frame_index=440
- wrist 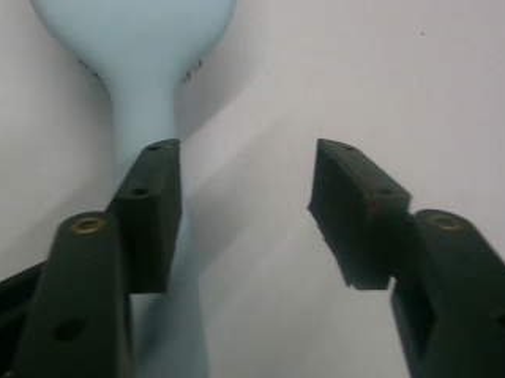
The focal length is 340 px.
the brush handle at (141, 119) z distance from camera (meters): 0.102
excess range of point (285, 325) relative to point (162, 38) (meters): 0.023
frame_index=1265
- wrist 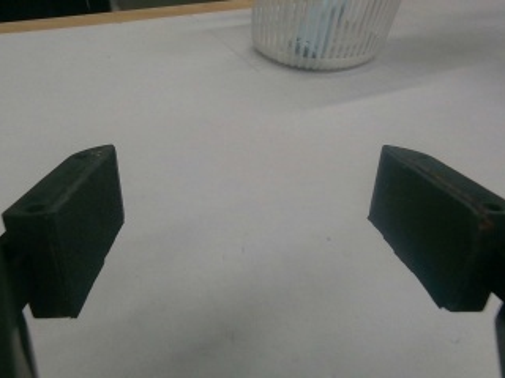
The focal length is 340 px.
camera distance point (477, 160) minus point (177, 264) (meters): 0.080
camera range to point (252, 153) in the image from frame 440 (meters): 0.144
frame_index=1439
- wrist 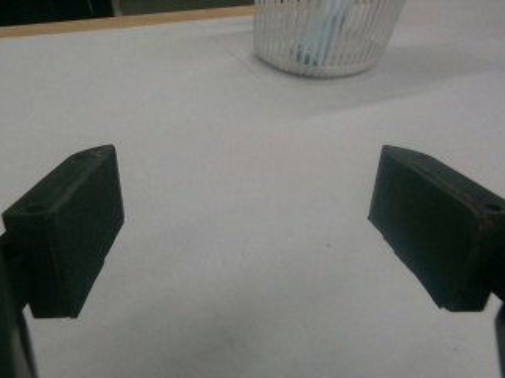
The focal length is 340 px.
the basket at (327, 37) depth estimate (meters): 0.275
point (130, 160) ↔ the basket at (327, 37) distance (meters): 0.185
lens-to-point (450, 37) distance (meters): 0.426
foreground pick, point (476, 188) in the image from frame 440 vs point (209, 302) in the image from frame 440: point (209, 302) in the image from frame 440
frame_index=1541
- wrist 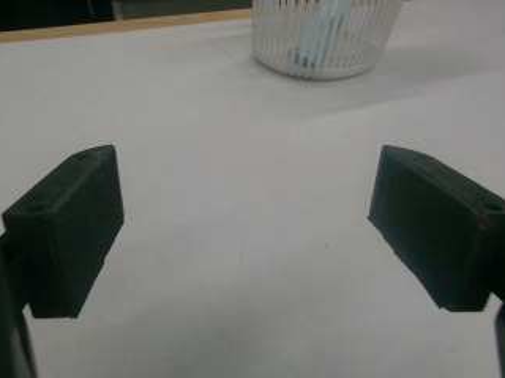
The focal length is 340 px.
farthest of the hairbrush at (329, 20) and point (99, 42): point (99, 42)
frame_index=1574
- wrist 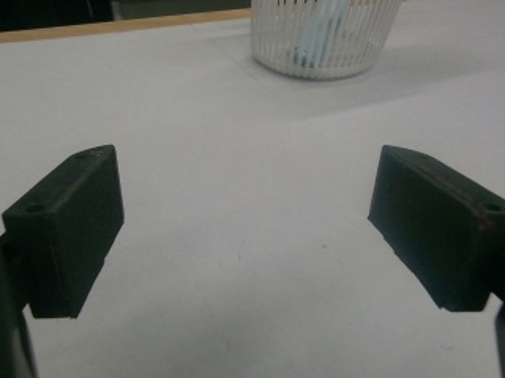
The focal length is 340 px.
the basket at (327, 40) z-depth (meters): 0.276
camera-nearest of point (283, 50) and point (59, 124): point (59, 124)
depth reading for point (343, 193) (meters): 0.200
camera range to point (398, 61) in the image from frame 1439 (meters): 0.351
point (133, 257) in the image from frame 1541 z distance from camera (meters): 0.151
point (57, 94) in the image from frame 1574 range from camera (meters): 0.248
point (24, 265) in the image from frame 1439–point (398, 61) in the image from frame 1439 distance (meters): 0.372
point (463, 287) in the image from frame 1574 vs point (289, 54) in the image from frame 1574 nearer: point (463, 287) in the image from frame 1574
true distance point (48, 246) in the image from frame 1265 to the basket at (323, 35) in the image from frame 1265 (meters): 0.267
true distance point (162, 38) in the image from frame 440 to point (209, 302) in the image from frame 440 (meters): 0.096
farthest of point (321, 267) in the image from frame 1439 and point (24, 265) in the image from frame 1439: point (321, 267) in the image from frame 1439
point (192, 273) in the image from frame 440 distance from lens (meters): 0.099
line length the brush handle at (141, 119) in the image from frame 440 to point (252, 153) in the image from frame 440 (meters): 0.054
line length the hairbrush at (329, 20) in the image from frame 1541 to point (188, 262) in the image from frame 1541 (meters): 0.219
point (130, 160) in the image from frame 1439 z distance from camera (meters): 0.196
